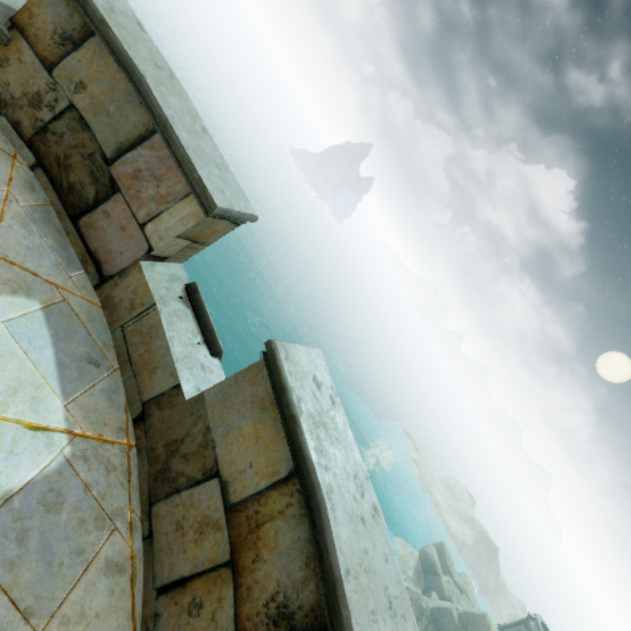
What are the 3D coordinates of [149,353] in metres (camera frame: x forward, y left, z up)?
(3.52, 1.41, -0.31)

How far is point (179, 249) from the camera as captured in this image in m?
3.86

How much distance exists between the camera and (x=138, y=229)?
3613 mm

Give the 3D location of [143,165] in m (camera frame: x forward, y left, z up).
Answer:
(3.52, 1.51, 1.32)

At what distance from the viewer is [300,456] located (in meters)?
2.68

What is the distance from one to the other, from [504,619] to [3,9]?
109 meters

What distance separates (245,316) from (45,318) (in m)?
69.0

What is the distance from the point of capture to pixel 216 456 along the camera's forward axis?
301cm

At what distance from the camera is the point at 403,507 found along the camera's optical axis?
74.7 m

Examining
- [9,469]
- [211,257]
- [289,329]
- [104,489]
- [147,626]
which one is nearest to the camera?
[9,469]

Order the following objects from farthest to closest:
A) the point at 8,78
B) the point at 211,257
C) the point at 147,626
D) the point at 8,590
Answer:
the point at 211,257, the point at 8,78, the point at 147,626, the point at 8,590

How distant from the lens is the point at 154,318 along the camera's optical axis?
3.56m

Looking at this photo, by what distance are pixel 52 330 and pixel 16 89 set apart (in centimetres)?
224

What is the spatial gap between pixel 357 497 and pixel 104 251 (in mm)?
2932

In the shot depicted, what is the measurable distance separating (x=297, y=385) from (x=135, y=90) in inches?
112

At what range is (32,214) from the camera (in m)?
3.49

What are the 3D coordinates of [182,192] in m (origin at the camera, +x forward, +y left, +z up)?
(3.49, 1.15, 1.06)

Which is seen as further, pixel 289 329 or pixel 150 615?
pixel 289 329

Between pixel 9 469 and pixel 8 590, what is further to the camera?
pixel 9 469

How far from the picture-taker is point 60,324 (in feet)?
10.6

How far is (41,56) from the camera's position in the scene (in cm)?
335

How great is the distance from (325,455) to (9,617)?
180cm

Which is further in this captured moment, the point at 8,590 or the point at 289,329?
the point at 289,329
